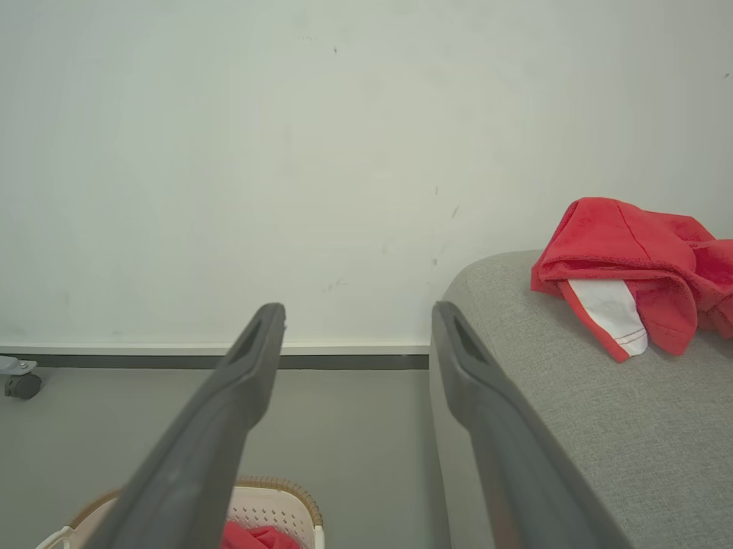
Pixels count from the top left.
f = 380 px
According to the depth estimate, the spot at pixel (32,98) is 23.7 inches from the camera.
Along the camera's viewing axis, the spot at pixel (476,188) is 24.0 inches out.
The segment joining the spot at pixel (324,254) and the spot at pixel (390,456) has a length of 14.6 inches.
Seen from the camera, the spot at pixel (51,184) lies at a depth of 26.1 inches.
